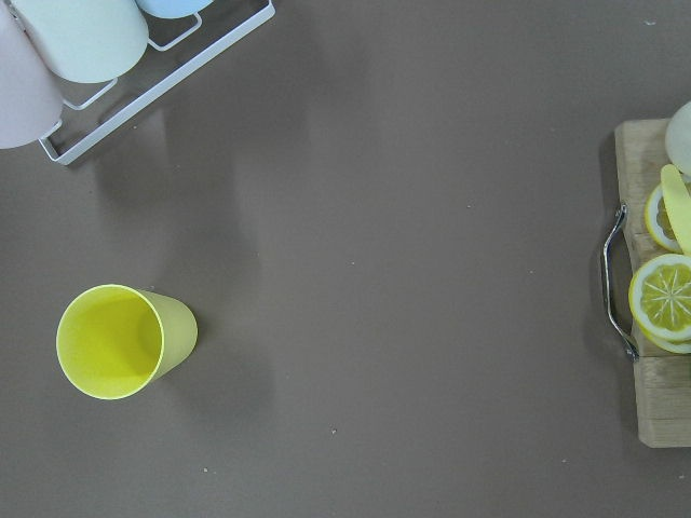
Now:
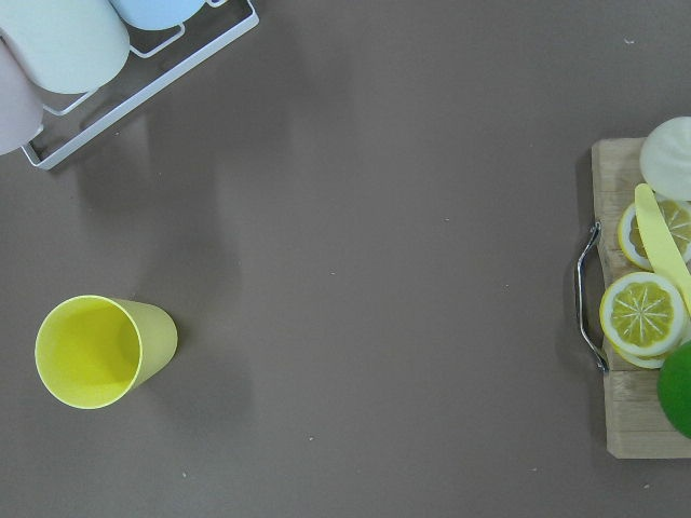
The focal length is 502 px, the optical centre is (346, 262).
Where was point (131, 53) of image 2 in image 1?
[149, 46]
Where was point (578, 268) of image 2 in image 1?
[604, 253]
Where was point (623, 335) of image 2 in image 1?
[654, 319]
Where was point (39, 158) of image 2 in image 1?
[57, 153]
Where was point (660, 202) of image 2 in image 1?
[687, 183]
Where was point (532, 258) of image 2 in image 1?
[557, 243]
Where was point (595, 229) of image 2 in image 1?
[621, 212]
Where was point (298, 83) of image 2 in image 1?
[315, 73]
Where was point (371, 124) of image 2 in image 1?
[390, 112]
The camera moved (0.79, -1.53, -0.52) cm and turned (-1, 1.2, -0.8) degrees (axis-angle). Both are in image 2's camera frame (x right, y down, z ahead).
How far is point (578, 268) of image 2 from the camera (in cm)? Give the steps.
In image 1: (604, 253)
Lens distortion: small
Corrected for the turn = (604, 253) rotated by (1, -1.2, 0.8) degrees = (591, 248)
Parallax in y = 248 - 268 = -20 px
Pixels from centre = 248 - 262 = -14 px
Depth = (focal length * move down - pixels from centre * move ahead) / parallax = (502 * (-1.53) - (-14) * (-0.52)) / (-20) = (-768.06 - 7.28) / (-20) = -775.34 / (-20) = 38.8 cm
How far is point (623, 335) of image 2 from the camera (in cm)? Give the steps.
In image 1: (654, 319)
Lens distortion: small
Corrected for the turn = (654, 319) rotated by (1, -1.2, 0.8) degrees = (638, 314)
Parallax in y = 314 - 335 = -21 px
Pixels from centre = 314 - 262 = 52 px
Depth = (focal length * move down - pixels from centre * move ahead) / parallax = (502 * (-1.53) - 52 * (-0.52)) / (-21) = (-768.06 - (-27.04)) / (-21) = -741.02 / (-21) = 35.3 cm
